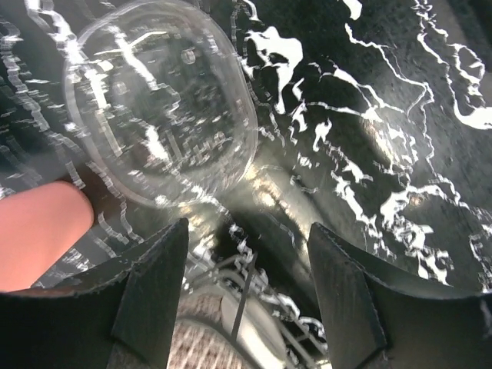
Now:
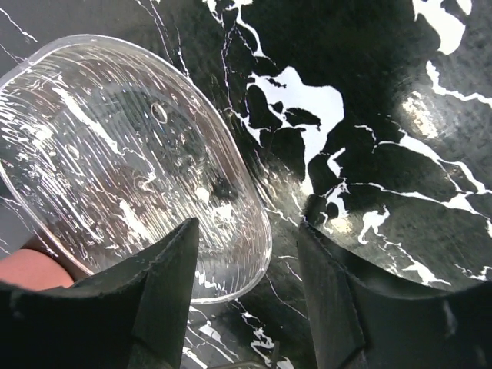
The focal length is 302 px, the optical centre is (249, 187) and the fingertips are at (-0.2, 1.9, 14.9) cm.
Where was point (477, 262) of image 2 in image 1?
[386, 159]
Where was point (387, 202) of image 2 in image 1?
[330, 116]
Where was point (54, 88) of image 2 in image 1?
[117, 39]
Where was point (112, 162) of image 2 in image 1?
[148, 96]
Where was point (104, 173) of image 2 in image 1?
[141, 104]
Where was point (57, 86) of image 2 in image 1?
[120, 37]
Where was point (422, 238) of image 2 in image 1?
[352, 143]
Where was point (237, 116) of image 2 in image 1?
[239, 59]
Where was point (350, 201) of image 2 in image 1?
[307, 116]
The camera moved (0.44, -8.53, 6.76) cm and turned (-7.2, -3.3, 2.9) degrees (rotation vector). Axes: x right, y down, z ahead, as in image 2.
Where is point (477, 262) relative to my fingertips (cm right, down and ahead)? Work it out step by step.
Match in image 1: (386, 159)
Lens distortion: small
With the camera's turn undone = (386, 159) rotated by (7.2, 3.3, -2.9) degrees = (408, 111)
Parallax in y = 111 - 262 = -151 px
Pixels from centre = 111 - 187 = -76 px
Depth = (focal length × move down - pixels from centre × move ahead) / parallax = (302 × (-8.53) - (-76) × 6.76) / (-151) = (-2576.06 - (-513.76)) / (-151) = -2062.3 / (-151) = 13.7 cm
Right of the camera ≈ 10.5 cm
Down from the camera ≈ 3.4 cm
From the fingertips = (right, down, depth) - fingertips = (10.5, 3.4, 13.7) - (-0.2, 1.9, 14.9) = (10.7, 1.5, -1.2) cm
Between the fingers? no
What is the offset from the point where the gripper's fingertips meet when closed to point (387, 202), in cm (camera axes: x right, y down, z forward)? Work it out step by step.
Match in image 1: (330, 116)
Lens distortion: small
With the camera's turn undone = (330, 116) rotated by (7.2, 3.3, -2.9) degrees = (348, 68)
Parallax in y = 68 - 202 = -134 px
Pixels from centre = 68 - 187 = -119 px
Depth = (focal length × move down - pixels from centre × move ahead) / parallax = (302 × (-8.53) - (-119) × 6.76) / (-134) = (-2576.06 - (-804.44)) / (-134) = -1771.62 / (-134) = 13.2 cm
Right of the camera = (x - centre x) × depth / focal length = (387 - 249) × 13.2 / 302 = 6.0 cm
Down from the camera = (y - centre y) × depth / focal length = (202 - 187) × 13.2 / 302 = 0.7 cm
From the fingertips = (right, down, depth) - fingertips = (6.0, 0.7, 13.2) - (-0.2, 1.9, 14.9) = (6.2, -1.2, -1.7) cm
Between the fingers? no
